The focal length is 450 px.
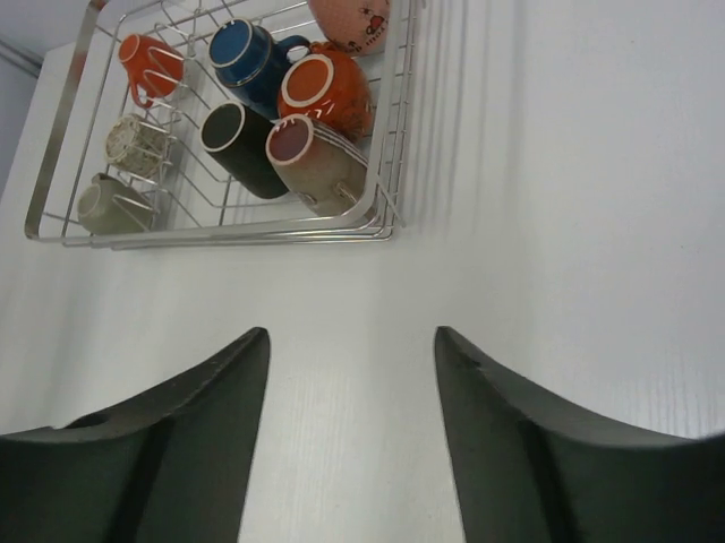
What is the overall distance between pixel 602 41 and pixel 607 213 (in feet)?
0.481

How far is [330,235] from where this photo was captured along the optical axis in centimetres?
41.3

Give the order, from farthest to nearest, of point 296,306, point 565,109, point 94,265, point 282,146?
point 94,265 → point 296,306 → point 565,109 → point 282,146

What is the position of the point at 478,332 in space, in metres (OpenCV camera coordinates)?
(0.089, 0.044, 0.341)

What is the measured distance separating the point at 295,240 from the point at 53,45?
27.03 inches

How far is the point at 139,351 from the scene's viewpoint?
1.624ft

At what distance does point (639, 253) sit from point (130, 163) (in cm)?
50.5

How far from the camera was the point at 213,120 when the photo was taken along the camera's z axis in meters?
0.375

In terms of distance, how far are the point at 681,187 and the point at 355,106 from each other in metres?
0.248

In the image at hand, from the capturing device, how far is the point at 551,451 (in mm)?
61

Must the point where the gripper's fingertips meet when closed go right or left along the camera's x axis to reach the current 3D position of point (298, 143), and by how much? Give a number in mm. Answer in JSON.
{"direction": "left", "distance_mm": 42}

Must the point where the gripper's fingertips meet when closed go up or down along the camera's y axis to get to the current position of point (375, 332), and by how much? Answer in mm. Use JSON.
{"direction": "down", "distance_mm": 28}

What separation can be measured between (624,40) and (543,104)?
7.5 cm

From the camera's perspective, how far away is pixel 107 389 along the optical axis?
503mm

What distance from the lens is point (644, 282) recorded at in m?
0.301

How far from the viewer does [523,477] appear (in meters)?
0.071

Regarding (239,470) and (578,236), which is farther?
(578,236)

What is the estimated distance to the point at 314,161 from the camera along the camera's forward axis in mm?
319

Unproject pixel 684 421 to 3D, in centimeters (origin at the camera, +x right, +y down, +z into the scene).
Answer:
(20.0, 9.1, 27.3)

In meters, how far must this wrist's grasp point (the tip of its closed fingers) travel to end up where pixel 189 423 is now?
0.078

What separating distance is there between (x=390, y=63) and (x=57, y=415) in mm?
551

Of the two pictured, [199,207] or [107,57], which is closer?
[199,207]

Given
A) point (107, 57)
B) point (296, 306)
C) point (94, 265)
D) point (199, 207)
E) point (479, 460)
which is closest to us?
point (479, 460)

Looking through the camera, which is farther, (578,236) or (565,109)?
(565,109)

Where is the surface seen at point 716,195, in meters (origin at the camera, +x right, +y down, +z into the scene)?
(0.238, -0.054, 0.294)

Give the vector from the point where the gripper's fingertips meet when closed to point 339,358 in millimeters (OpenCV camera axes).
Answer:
(-16, 52, 236)

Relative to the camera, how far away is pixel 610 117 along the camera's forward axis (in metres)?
0.336
